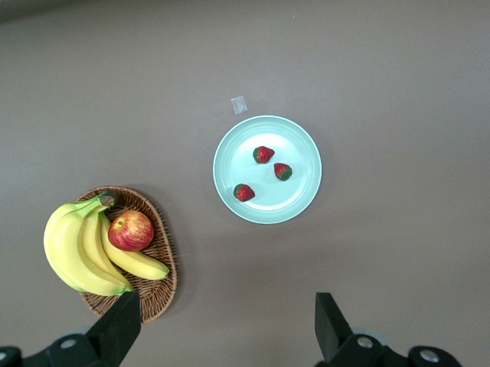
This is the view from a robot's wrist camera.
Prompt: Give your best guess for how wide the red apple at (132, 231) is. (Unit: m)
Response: Approximately 0.074 m.

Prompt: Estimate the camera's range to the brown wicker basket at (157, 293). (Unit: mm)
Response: Close to 586 mm.

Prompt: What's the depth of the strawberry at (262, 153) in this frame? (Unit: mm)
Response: Estimated at 530 mm.

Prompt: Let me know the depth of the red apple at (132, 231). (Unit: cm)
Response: The red apple at (132, 231) sits about 51.8 cm away.

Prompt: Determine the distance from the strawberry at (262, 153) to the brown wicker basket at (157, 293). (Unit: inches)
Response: Estimated: 13.6 in.

